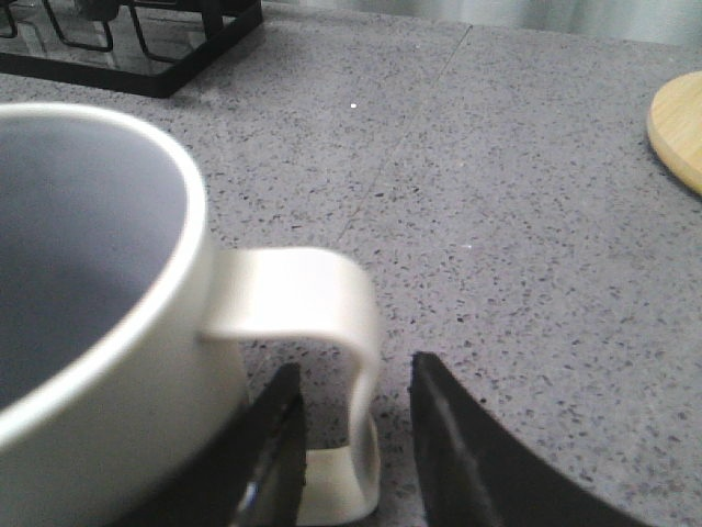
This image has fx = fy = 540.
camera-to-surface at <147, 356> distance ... 61 mm
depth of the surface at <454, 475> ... 76 mm
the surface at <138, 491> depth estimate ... 69 mm
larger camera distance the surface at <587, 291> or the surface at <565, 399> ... the surface at <587, 291>
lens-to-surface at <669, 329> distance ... 174 mm
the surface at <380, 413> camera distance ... 155 mm
